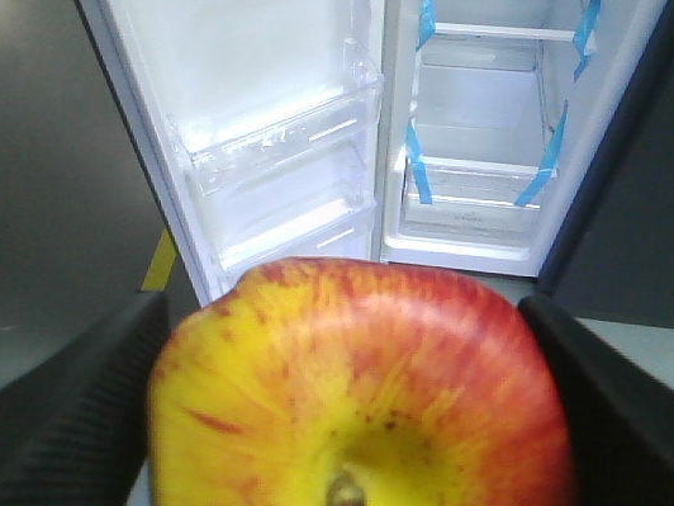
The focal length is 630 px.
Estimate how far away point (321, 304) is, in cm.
9.4
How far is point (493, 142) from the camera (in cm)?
132.3
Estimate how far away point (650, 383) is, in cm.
8.7
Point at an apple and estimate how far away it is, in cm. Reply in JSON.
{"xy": [361, 381], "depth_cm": 9.1}
